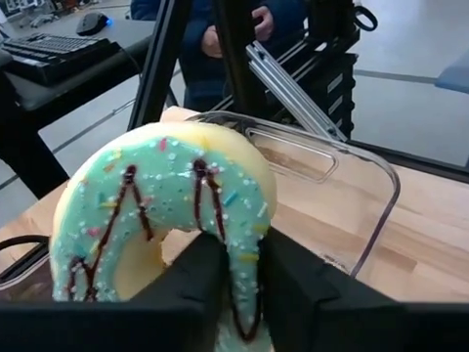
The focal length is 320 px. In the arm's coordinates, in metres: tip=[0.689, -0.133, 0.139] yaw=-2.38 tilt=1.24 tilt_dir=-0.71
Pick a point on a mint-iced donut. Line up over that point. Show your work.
Mint-iced donut: pixel (164, 220)
Where the gripper would land: (240, 234)
Offset right in the image ≈ -0.017 m
Offset up in the image ≈ -0.010 m, after correcting for the viewing angle (in raw pixels, the point is above the landing spot)
Image right, in the arm's axes = (cos(yaw), sin(yaw)) = (cos(-2.38), sin(-2.38)) = (-0.724, -0.690)
Image up, in the arm's axes = (-sin(yaw), cos(yaw)) = (0.690, -0.724)
Move = offset right × image right + offset up × image up = -0.017 × (-0.724, -0.690) + (-0.010) × (0.690, -0.724) = (0.005, 0.019) m
Goal = tip + move = (0.689, -0.133) + (0.005, 0.019) = (0.694, -0.114) m
Length of the move = √(0.005² + 0.019²) = 0.01965 m
Lined up before moving (within 0.02 m)? 0.01965 < 0.02, so yes
